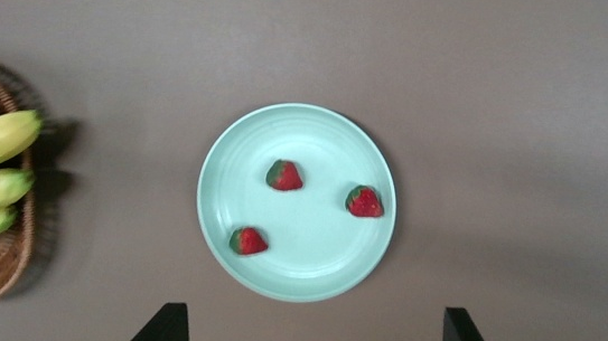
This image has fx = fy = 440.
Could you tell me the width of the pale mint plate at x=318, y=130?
198 millimeters
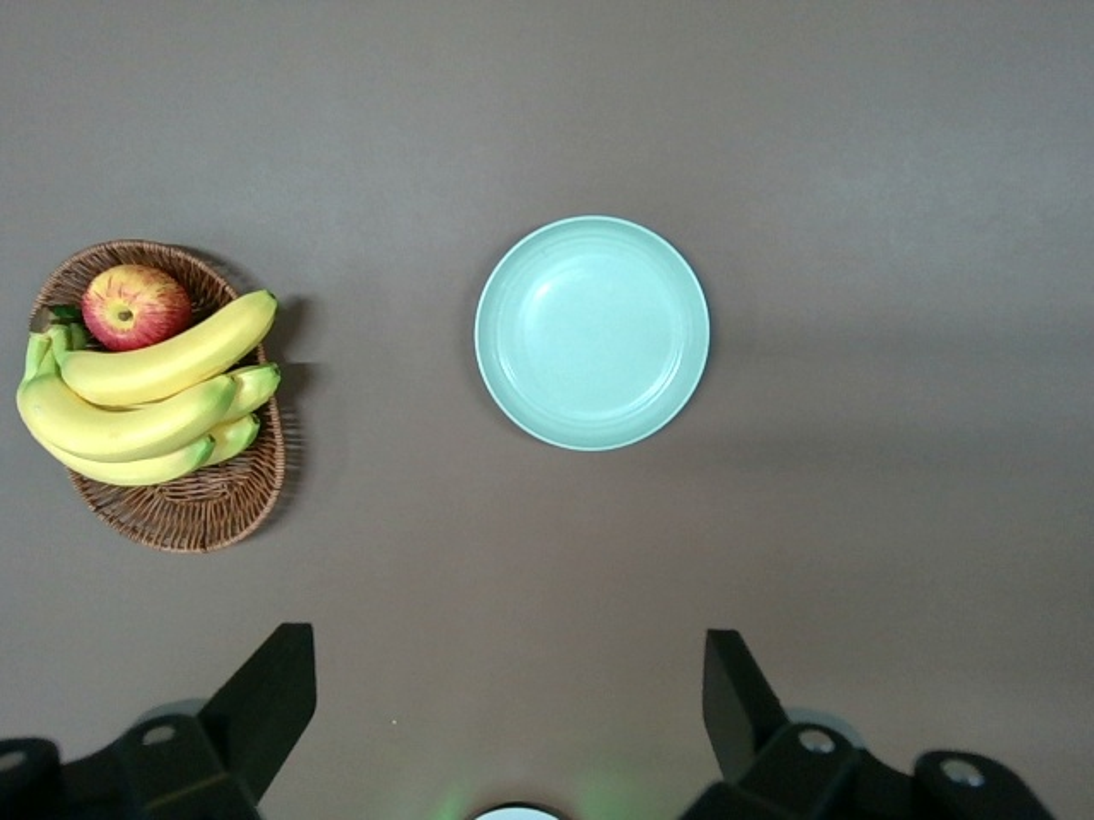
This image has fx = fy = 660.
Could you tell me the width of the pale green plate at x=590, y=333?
201 millimeters
